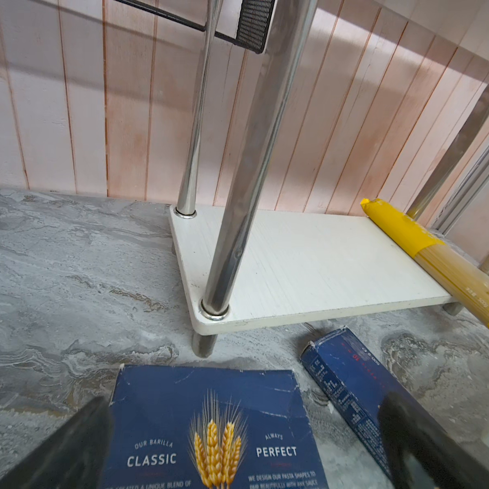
Should the end effector go left or right so it's aligned with the Barilla box at pixel (207,426)?
left
Should the end effector go left or right so it's aligned with the yellow bag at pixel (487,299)?
right
Looking down the gripper's axis, how far ahead of the tips is the yellow bag? A rough figure will do. Spell it out.
twenty-three centimetres
Along the approach direction, how far must the gripper still advance to reach the Barilla box at pixel (207,426)? A rough figure will do. Spell it out.
five centimetres
As viewed from the wrist camera, by how much is the Barilla box at pixel (207,426) above or below the gripper's line? A rough figure will do. Spell it out.
nine centimetres down
